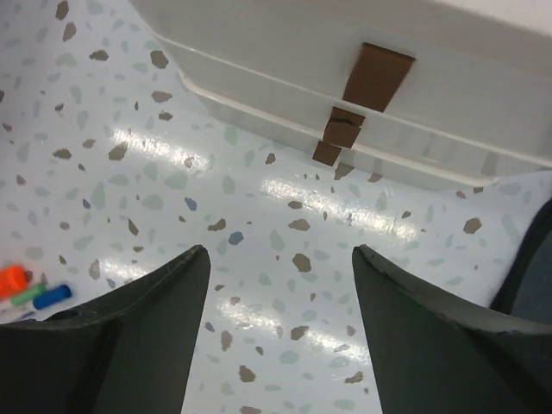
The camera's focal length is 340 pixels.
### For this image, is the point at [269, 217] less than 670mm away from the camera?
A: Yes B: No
A

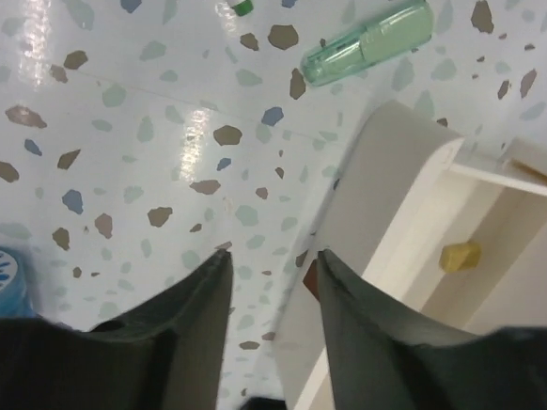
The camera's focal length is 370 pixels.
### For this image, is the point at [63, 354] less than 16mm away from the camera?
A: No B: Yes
A

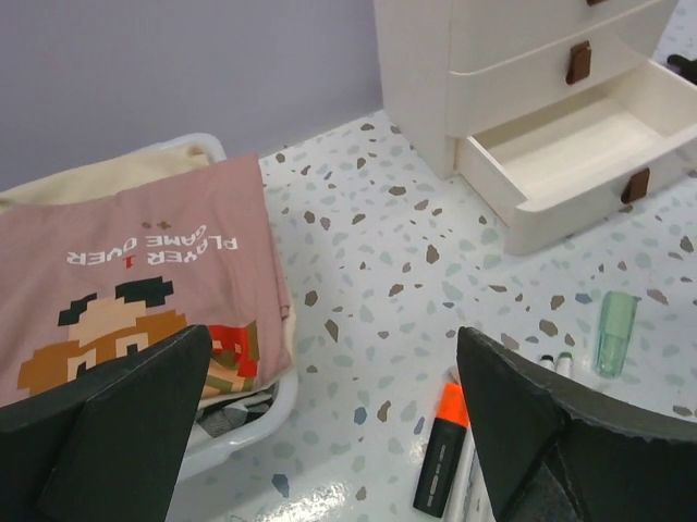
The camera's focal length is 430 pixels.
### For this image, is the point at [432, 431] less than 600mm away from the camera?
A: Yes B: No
A

